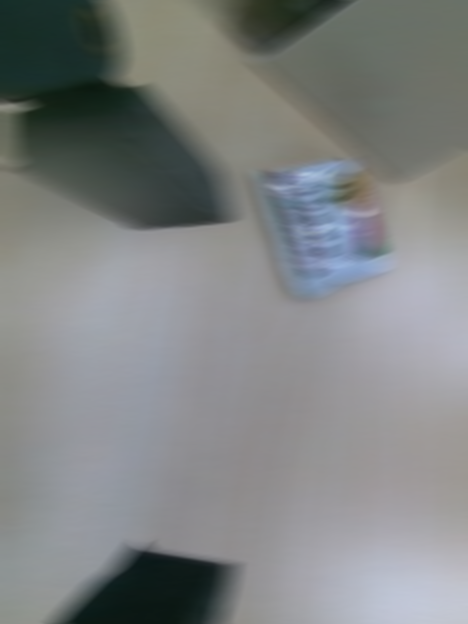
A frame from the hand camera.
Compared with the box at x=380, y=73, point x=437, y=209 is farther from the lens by 9.0 cm.
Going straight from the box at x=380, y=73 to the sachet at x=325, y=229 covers 8.6 cm.
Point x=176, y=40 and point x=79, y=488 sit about 21.2 cm from each other.
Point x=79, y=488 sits 15.0 cm from the camera.
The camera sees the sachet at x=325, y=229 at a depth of 23.8 cm.
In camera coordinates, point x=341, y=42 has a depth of 22.9 cm.
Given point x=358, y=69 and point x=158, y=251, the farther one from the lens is point x=358, y=69.
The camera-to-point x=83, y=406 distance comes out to 15.8 cm.
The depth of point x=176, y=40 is 22.2 cm.
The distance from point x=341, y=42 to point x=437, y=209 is 15.3 cm.
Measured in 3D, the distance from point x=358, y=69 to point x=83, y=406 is 22.1 cm.
